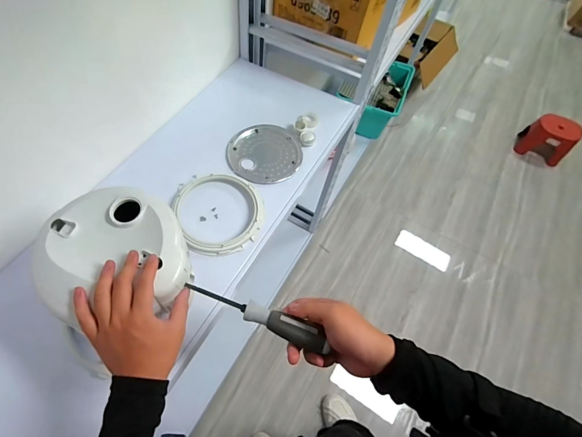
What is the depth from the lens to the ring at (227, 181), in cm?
69.9
